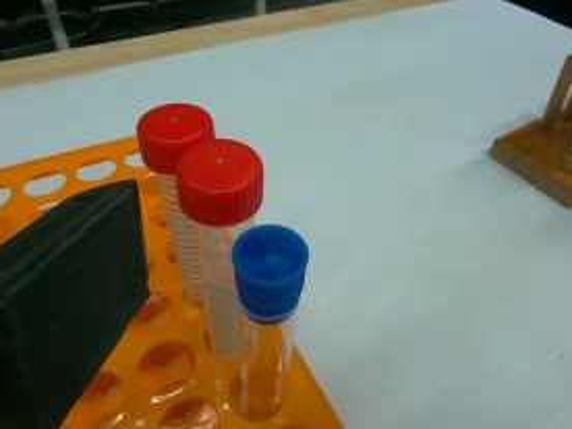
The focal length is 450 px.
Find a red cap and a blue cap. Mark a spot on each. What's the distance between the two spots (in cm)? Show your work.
Red cap: at (175, 125), depth ≈ 12.4 cm
Blue cap: at (270, 249), depth ≈ 9.8 cm
Difference in the image plane ≈ 4.2 cm
Depth difference = 12.4 − 9.8 = 2.6 cm
Total distance = √(difference in the image plane² + depth difference²) = √(4.2² + 2.6²) = 4.9 cm
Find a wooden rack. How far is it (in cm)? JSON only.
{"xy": [568, 152], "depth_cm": 29.2}
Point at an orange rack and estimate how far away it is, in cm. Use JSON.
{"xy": [156, 388], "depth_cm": 14.1}
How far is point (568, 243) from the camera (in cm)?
26.8
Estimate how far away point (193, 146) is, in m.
0.12
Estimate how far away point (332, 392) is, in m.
0.19
